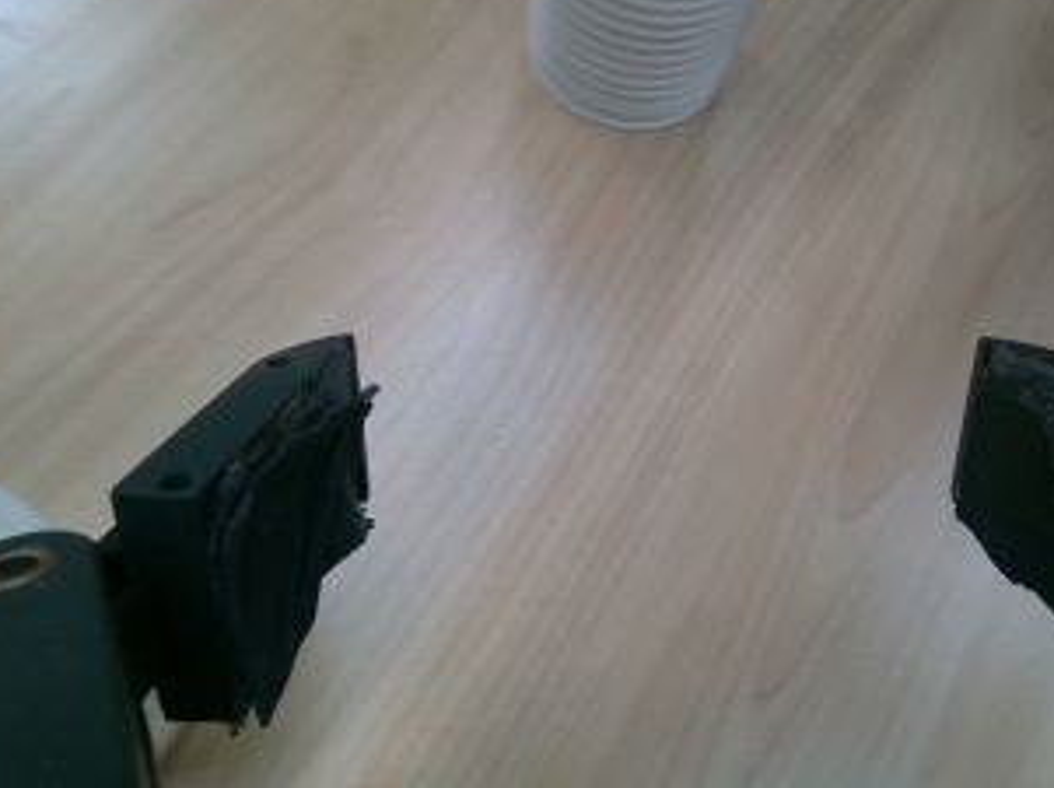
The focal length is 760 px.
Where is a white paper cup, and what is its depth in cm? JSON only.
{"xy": [639, 8], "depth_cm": 21.8}
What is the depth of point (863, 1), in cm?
30.4
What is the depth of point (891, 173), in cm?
27.3
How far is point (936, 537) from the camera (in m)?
0.224
